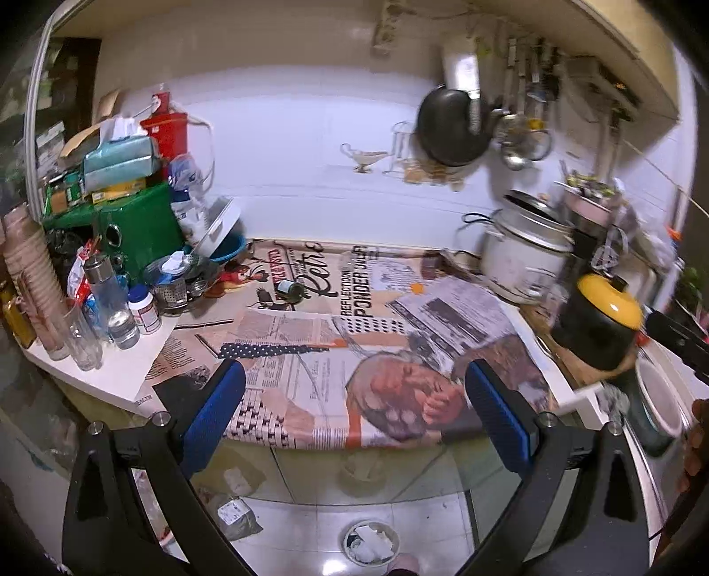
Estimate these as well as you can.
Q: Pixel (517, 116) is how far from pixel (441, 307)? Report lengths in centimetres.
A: 54.8 centimetres
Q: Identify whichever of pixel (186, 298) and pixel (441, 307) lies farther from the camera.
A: pixel (441, 307)
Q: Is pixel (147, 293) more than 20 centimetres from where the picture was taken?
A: yep
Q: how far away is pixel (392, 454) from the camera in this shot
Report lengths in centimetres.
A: 43.7 centimetres
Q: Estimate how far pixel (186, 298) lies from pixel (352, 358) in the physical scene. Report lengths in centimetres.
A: 35.7 centimetres
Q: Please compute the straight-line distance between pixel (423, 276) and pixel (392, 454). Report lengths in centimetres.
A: 47.9 centimetres
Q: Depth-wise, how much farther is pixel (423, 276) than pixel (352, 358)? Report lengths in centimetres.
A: 27.8 centimetres
